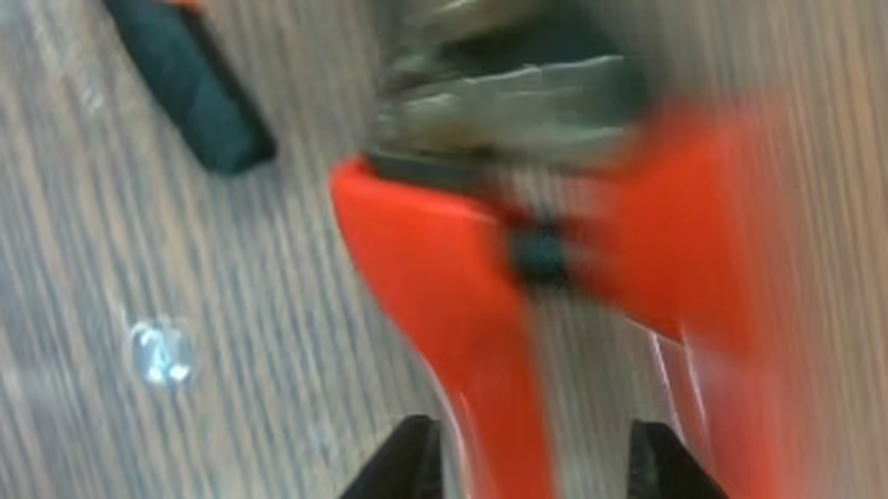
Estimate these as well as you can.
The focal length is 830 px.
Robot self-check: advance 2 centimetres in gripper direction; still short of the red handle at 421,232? Yes.
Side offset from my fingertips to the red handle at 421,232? 1.7 centimetres to the left.
